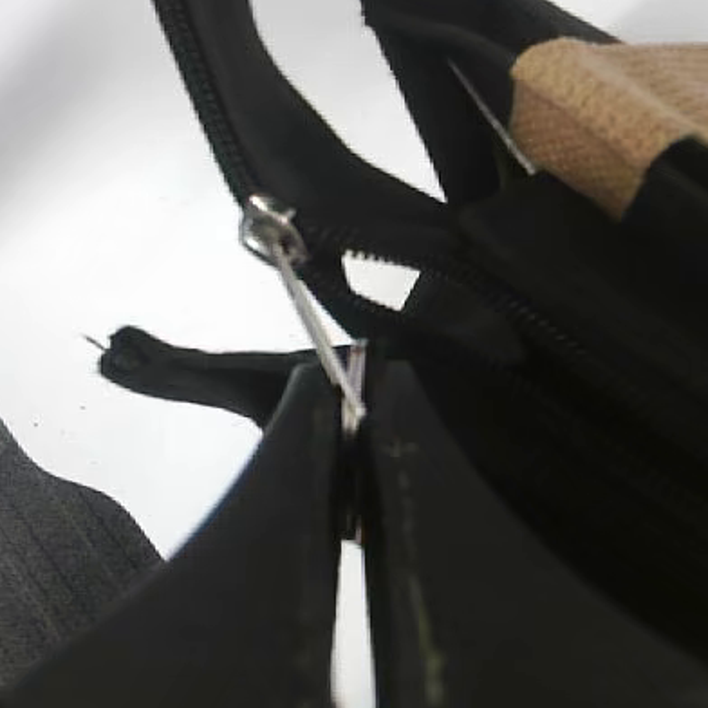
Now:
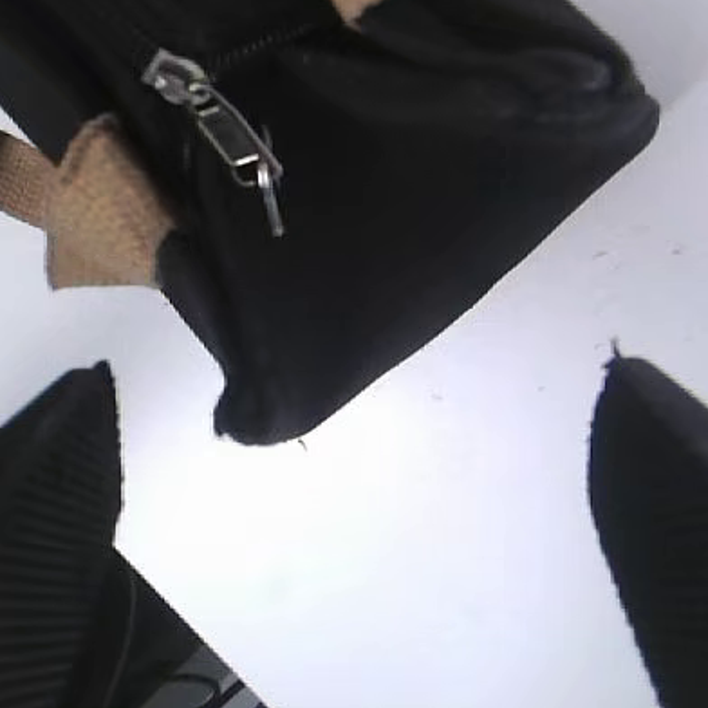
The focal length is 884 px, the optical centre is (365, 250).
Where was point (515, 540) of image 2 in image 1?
out of view
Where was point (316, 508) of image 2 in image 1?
out of view
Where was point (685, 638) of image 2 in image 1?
on the gripper
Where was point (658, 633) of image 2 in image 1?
on the gripper
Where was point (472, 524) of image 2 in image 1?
out of view
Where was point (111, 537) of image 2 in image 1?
on the gripper
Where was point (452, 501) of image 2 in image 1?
out of view
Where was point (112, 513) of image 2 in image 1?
on the gripper
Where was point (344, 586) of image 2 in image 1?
out of view
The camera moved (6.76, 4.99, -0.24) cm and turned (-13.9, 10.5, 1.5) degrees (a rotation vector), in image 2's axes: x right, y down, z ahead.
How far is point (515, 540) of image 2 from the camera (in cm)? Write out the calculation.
Match in image 1: out of view, so can't triangulate
Depth by eye ≈ 34.4 cm
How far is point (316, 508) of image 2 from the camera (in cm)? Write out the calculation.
Match in image 1: out of view, so can't triangulate
Depth by eye ≈ 35.8 cm
